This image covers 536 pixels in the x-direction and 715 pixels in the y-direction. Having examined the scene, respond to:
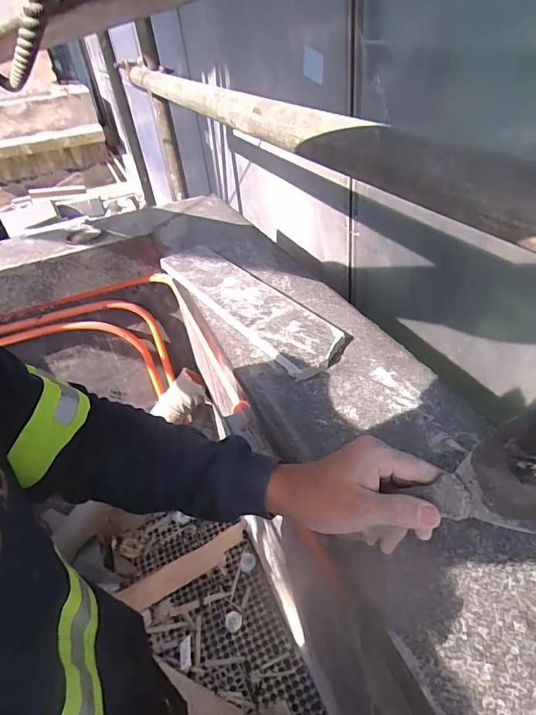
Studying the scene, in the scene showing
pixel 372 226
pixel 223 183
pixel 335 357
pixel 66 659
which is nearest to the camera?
pixel 66 659

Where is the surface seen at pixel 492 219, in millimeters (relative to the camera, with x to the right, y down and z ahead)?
(132, -81, 254)

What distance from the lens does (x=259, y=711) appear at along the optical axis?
44.22 inches

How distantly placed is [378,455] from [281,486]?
84mm

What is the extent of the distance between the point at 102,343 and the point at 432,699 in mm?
1072

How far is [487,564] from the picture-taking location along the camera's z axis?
345 mm

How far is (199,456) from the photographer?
378 millimetres

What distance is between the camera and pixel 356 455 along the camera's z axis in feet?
1.134

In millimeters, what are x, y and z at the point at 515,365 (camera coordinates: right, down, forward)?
(371, 12, 646)

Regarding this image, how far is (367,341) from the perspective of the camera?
597 mm

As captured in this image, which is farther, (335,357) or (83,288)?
(83,288)

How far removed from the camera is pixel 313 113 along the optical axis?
0.432 metres

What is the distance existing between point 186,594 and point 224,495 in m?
1.240

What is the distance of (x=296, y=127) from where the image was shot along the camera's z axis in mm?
441

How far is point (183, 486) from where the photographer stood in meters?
0.388

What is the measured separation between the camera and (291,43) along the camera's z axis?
0.918 m

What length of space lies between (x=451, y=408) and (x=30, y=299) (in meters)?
0.910

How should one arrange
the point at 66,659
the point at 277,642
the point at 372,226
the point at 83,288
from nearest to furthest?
the point at 66,659
the point at 372,226
the point at 83,288
the point at 277,642

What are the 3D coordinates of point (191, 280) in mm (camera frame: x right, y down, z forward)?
(-134, -134, 750)

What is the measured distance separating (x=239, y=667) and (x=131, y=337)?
97.4 centimetres

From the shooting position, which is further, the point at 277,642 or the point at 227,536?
the point at 227,536

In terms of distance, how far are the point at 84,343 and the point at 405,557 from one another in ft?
3.309

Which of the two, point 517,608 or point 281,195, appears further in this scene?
point 281,195
